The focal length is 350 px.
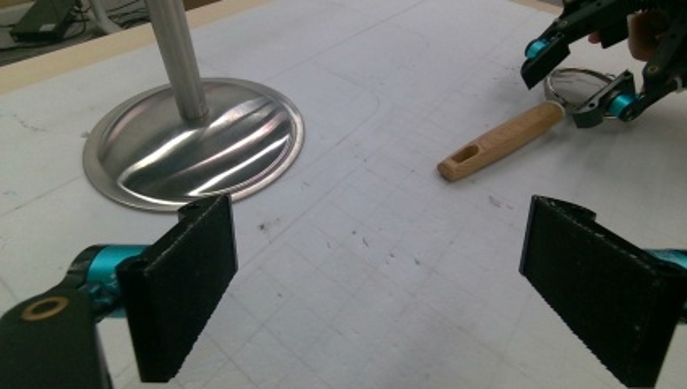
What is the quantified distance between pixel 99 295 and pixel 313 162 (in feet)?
0.588

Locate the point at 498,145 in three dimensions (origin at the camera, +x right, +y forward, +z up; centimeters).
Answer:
(10.8, 24.1, 3.3)

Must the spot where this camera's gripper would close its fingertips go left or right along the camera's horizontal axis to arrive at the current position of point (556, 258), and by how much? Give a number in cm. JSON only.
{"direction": "right", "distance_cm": 4.1}

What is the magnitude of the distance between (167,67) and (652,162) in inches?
13.66

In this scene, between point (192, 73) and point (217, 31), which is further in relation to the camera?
point (217, 31)

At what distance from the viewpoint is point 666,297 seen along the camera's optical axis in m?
0.057

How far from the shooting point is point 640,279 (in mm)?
60

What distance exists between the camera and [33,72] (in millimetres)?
305

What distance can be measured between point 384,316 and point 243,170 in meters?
0.126

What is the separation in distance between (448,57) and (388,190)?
205mm

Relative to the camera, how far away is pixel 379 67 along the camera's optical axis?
336mm

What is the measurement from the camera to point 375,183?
230 mm

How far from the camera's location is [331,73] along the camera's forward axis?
0.322 m

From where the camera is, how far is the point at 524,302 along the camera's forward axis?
0.177m

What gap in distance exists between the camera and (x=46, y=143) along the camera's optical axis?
23.8cm

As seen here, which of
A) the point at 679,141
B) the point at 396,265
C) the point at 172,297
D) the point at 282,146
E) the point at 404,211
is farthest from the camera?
the point at 679,141

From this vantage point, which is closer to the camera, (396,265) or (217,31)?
(396,265)

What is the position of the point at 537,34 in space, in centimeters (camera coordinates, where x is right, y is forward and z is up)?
(22.8, 40.7, 18.6)

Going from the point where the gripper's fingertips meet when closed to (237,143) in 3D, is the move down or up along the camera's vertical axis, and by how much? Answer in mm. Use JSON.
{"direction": "up", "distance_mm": 41}

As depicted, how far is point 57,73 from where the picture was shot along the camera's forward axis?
304 mm

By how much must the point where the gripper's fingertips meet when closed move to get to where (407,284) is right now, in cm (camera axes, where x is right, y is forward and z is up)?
(2.3, 6.8, -4.0)

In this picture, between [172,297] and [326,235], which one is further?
[326,235]

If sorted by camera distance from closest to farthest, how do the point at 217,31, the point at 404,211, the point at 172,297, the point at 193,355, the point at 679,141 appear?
the point at 172,297 → the point at 193,355 → the point at 404,211 → the point at 679,141 → the point at 217,31

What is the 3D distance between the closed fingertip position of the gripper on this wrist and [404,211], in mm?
106

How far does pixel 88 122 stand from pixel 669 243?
397mm

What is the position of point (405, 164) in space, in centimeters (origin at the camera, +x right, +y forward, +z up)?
(4.4, 24.5, 2.0)

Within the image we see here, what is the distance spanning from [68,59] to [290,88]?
21.5 centimetres
